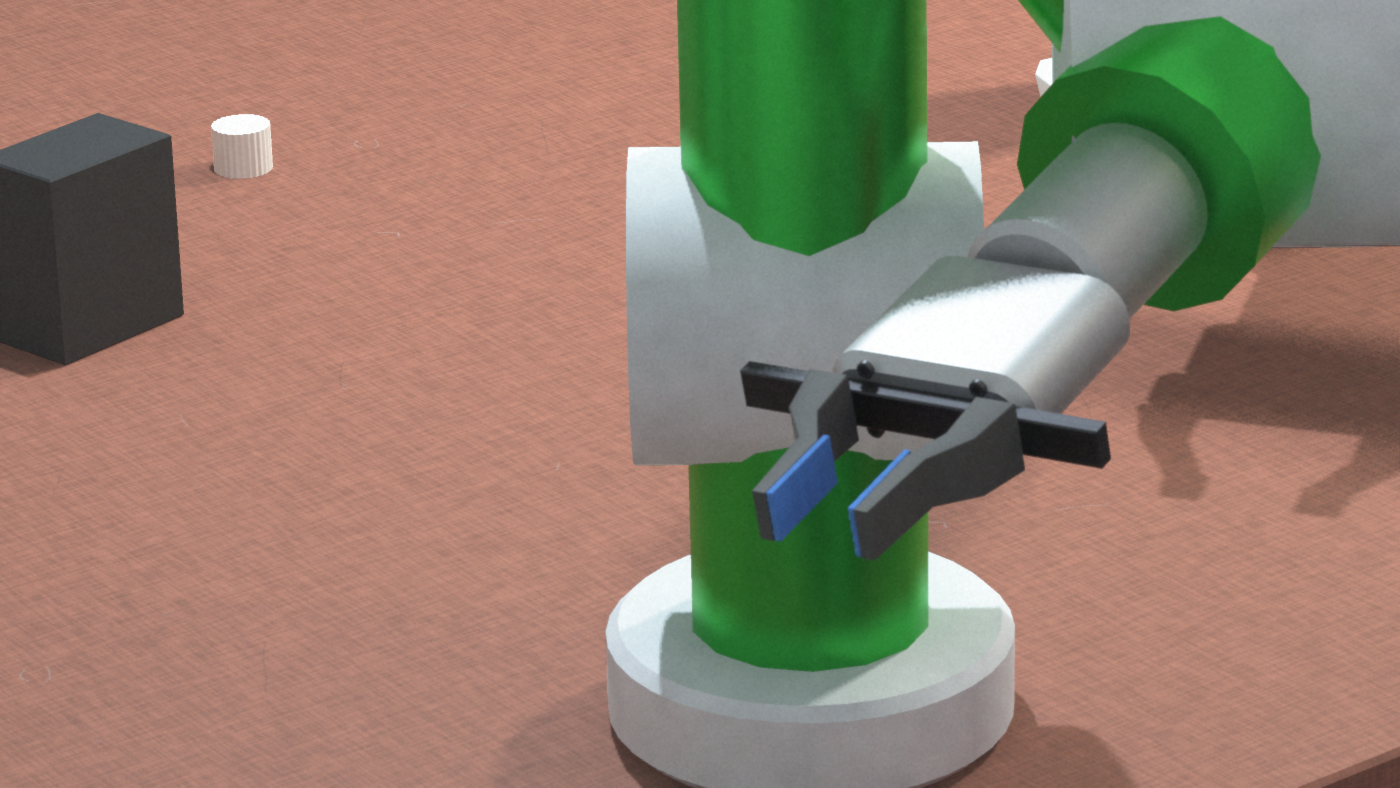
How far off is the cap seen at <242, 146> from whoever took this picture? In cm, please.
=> about 200 cm
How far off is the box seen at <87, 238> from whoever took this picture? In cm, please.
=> about 182 cm
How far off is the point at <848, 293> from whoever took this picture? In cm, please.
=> about 144 cm
